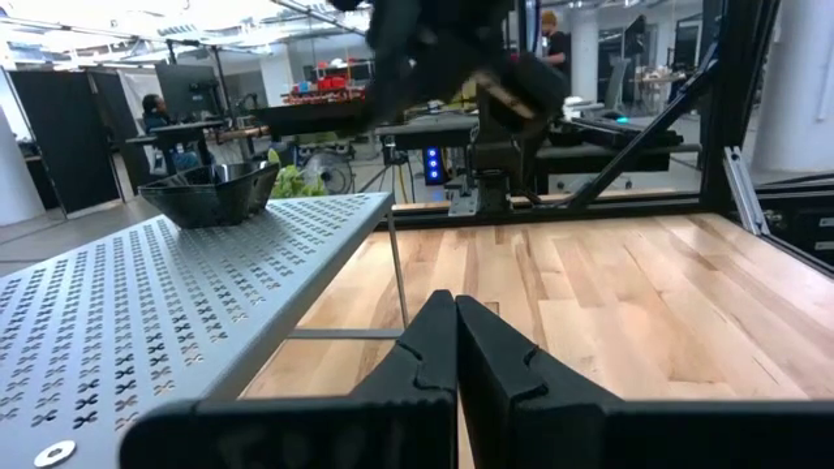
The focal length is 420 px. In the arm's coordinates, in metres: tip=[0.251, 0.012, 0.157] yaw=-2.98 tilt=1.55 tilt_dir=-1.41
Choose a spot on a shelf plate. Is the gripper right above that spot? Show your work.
Shelf plate: pixel (206, 280)
Where the gripper would land: below the image
Error right in the image ≈ -0.132 m
Error up in the image ≈ 0.110 m
Image right, in the arm's axes = (cos(yaw), sin(yaw)) = (cos(-2.98), sin(-2.98)) = (-0.987, -0.161)
Image up, in the arm's axes = (-sin(yaw), cos(yaw)) = (0.161, -0.987)
Move = error right × image right + error up × image up = -0.132 × (-0.987, -0.161) + 0.110 × (0.161, -0.987) = (0.148, -0.087) m
Target = tip + move = (0.251, 0.012) + (0.148, -0.087) = (0.399, -0.075) m
Length of the move = √(0.148² + (-0.087)²) = 0.172 m
Lined up (within 0.02 m)? 0.172 ≥ 0.02, so no
